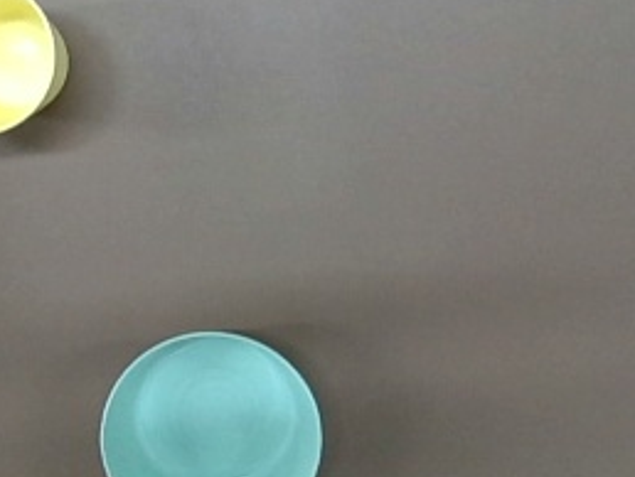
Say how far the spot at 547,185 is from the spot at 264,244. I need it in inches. 6.5 inches
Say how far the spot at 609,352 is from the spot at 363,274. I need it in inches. 6.0 inches
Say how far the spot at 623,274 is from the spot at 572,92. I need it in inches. 4.3 inches
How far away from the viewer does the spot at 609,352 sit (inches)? 22.2 inches
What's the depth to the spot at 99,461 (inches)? 21.9 inches
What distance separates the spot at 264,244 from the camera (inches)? 21.4 inches
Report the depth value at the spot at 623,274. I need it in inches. 22.0 inches
